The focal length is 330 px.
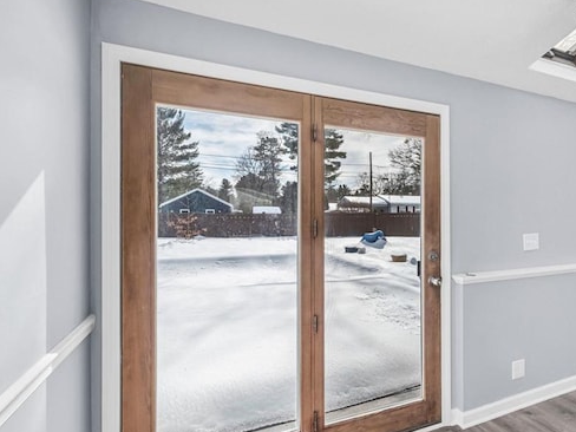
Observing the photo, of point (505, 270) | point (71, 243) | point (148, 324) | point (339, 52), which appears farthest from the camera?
point (505, 270)

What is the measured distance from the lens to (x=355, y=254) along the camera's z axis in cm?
193

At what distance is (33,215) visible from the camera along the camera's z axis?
3.27 feet

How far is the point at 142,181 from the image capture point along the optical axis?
1.57m

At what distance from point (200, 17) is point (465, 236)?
202cm

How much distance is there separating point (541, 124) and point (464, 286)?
1425mm

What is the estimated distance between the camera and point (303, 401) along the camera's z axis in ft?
5.89

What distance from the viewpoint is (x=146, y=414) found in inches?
61.5

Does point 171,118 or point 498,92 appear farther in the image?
point 498,92

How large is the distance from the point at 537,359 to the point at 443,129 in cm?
188

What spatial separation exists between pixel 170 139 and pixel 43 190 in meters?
0.66

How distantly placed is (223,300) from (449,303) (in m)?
1.45

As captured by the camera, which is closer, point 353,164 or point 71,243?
point 71,243

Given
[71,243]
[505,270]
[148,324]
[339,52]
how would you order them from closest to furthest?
[71,243]
[148,324]
[339,52]
[505,270]

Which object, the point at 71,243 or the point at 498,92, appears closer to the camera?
the point at 71,243

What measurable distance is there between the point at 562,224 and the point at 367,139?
183cm

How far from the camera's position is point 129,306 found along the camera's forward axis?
1552mm

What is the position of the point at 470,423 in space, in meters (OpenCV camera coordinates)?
(1.22, 1.38, 2.09)

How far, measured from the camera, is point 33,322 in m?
0.99

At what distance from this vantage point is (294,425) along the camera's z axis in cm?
180

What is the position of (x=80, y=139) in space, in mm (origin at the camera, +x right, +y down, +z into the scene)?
(-824, -306, 1425)

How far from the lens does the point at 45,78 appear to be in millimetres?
1082

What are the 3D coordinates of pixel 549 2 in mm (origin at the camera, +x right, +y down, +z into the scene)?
(1362, -1109, 1608)
